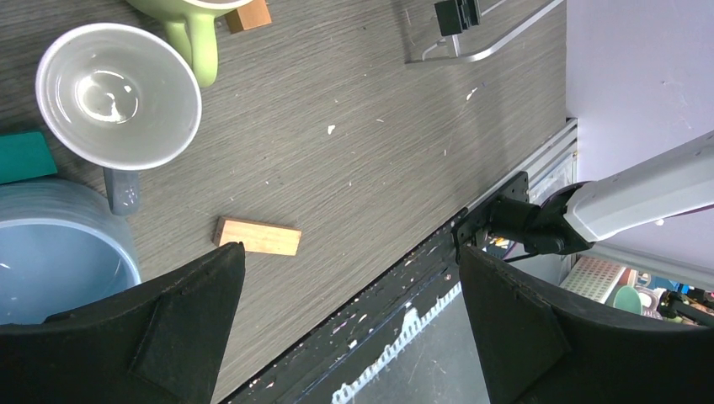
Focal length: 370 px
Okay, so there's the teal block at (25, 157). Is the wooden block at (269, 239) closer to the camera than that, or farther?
farther

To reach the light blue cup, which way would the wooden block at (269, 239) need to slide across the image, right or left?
left

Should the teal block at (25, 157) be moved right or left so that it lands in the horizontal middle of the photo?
right

